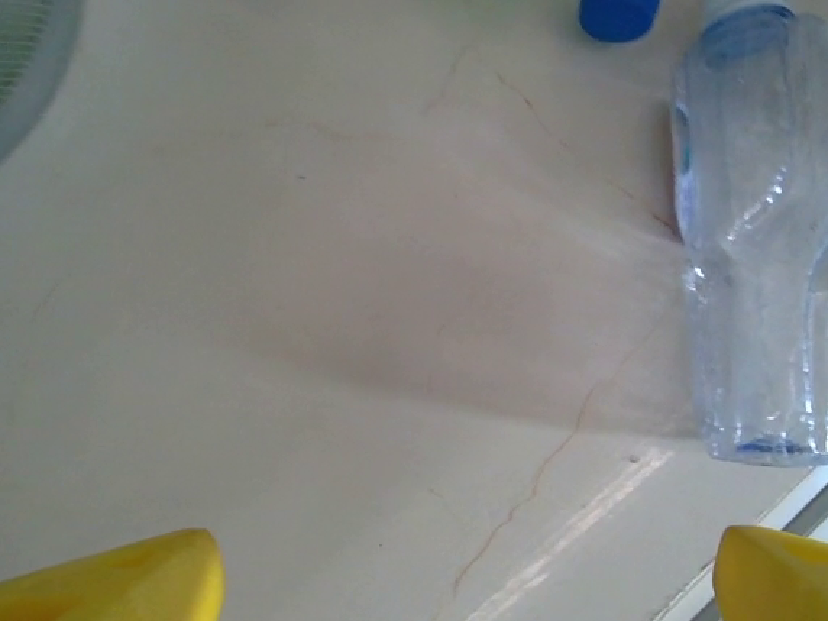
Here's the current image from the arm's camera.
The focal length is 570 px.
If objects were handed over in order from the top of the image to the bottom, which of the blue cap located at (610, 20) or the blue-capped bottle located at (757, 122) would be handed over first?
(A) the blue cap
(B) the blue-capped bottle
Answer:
A
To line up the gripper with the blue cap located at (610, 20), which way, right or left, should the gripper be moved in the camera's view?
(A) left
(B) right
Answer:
B
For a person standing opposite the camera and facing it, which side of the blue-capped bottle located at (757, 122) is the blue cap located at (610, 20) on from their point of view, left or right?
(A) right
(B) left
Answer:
A
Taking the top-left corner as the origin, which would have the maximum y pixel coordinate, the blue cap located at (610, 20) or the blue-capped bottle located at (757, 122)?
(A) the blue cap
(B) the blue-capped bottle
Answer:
B
